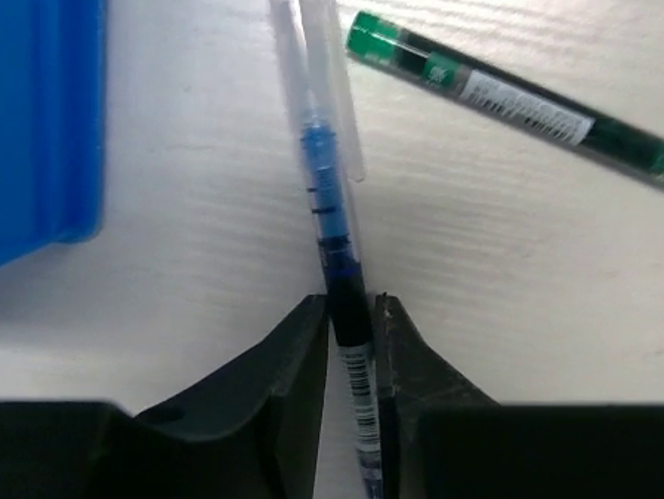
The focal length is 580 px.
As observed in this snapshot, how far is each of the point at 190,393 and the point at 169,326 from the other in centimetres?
7.0

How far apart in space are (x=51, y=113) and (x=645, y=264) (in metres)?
0.14

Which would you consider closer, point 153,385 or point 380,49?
point 380,49

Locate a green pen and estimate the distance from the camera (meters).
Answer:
(576, 132), 0.130 meters

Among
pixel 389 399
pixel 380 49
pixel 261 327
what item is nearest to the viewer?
pixel 389 399

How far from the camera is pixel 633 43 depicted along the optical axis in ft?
0.41

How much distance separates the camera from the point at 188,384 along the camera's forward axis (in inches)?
6.12

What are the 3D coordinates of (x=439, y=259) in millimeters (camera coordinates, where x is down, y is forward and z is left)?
(3, 141, -27)

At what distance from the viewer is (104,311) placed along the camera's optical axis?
152 millimetres

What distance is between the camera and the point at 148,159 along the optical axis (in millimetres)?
141

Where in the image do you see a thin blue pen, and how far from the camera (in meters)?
(332, 221), 0.136 meters

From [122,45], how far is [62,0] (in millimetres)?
18

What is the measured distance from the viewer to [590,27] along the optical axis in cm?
12.5

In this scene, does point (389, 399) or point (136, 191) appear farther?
point (136, 191)

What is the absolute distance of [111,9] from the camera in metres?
0.13

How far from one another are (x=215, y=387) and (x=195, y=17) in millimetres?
87

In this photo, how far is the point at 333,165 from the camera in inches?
5.31

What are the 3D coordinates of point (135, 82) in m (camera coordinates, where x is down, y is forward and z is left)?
(-0.039, 0.137, 0.045)

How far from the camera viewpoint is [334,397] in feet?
0.50
